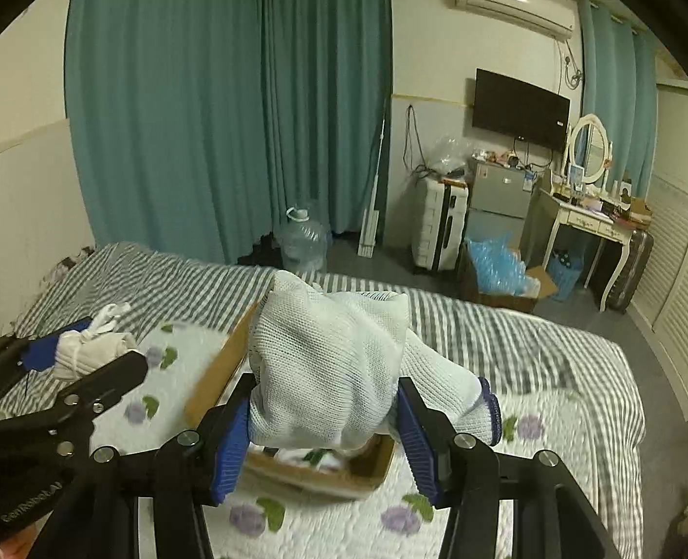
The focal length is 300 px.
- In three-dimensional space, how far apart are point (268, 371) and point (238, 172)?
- Roughly 1.932 metres.
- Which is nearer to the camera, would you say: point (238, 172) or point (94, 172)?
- Point (94, 172).
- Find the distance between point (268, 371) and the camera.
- Roughly 0.092 metres.
